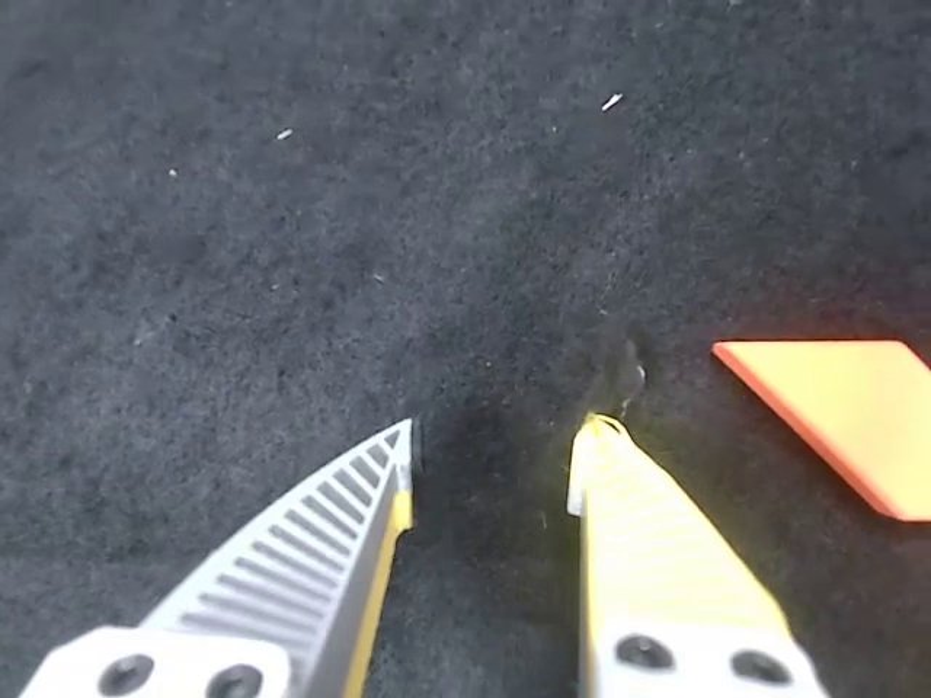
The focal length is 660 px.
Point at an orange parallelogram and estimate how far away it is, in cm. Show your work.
Pixel: (850, 415)
Opposite edges: (809, 446), (906, 346)
Apparent size = √((906 - 809)² + (446 - 346)²) = 139 px
Real size ≈ 2.7 cm
Depth = focal length × real size / apparent size = 660 × 2.7 / 139 = 12.8 cm
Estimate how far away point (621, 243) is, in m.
0.13
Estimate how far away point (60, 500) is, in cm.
13.7
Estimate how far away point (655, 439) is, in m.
0.13
